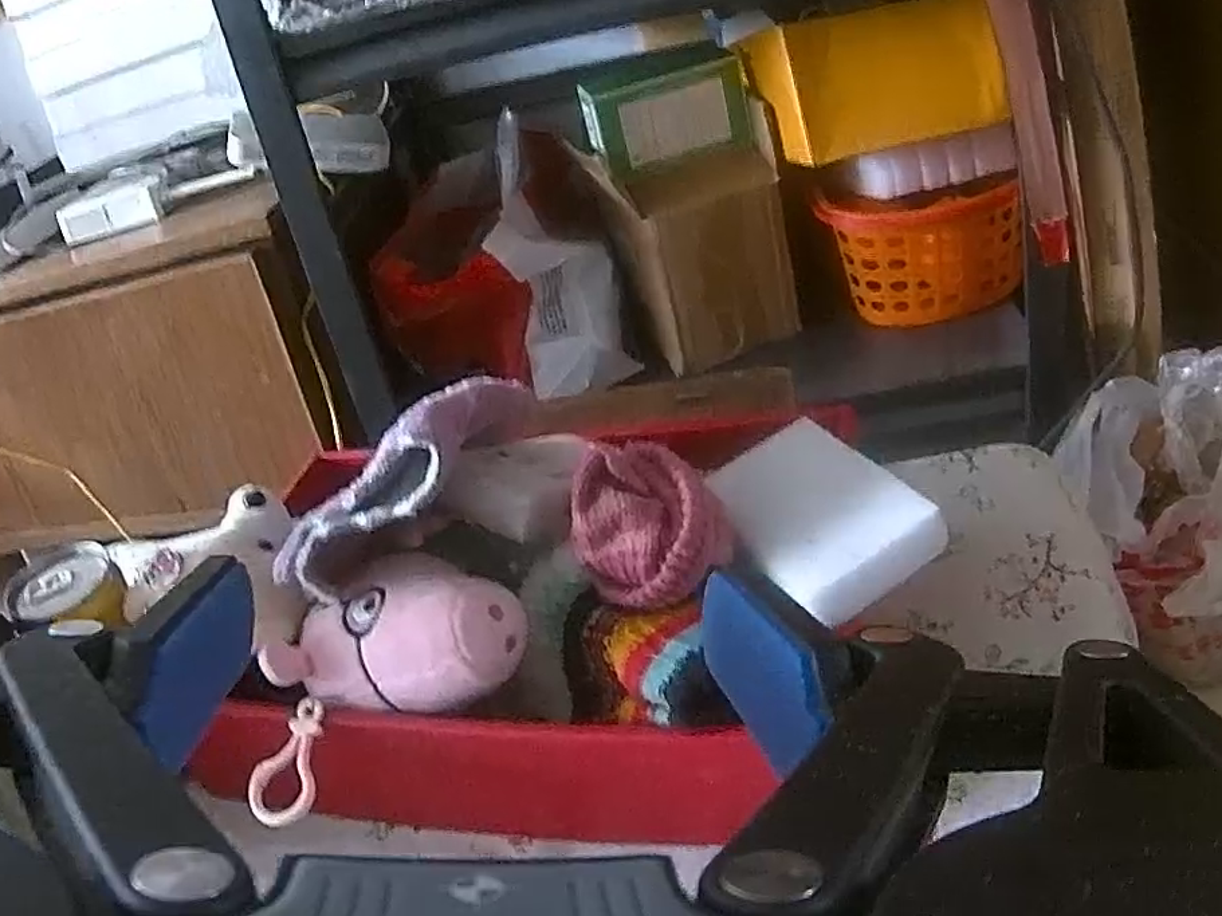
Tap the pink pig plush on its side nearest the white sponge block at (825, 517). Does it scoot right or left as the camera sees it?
Left.

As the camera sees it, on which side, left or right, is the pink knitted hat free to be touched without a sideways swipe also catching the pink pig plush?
Right.

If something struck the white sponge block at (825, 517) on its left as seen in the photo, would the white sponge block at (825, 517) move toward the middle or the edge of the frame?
The edge.

